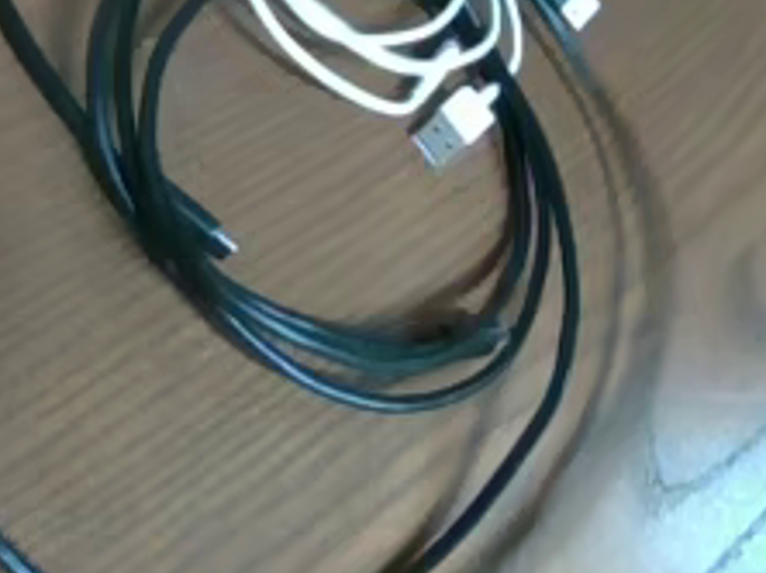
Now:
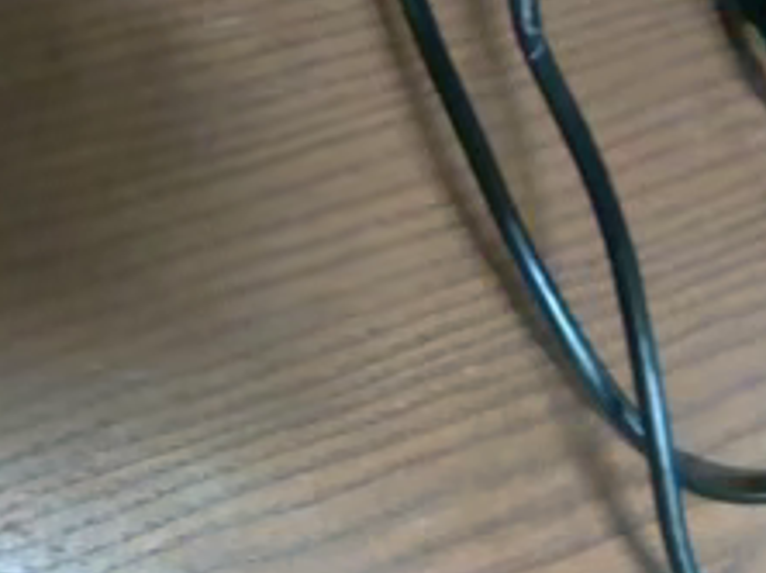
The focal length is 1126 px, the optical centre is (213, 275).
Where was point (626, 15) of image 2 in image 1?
[57, 283]
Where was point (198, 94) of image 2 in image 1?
out of view
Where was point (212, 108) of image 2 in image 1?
out of view
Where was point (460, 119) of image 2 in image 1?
out of view
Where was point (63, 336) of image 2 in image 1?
out of view
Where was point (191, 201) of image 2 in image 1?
out of view
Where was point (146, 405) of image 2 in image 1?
out of view
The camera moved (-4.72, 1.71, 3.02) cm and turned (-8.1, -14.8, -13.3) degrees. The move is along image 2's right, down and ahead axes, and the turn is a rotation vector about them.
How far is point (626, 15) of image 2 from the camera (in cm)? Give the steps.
Same point in image 1: (57, 283)
Lens distortion: small
Corrected for the turn = (57, 283) rotated by (8.1, 14.8, 13.3) degrees = (368, 121)
Parallax in x = 368 - 626 = -258 px
Pixels from centre = 368 - 213 = 155 px
Depth = (focal length × move right - pixels from centre × move ahead) / parallax = (1126 × (-4.72) - 155 × 3.02) / (-258) = (-5314.72 - 468.1) / (-258) = -5782.82 / (-258) = 22.4 cm
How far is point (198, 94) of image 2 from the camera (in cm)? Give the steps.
Same point in image 1: out of view, so can't triangulate
Estimated depth ≈ 18.9 cm
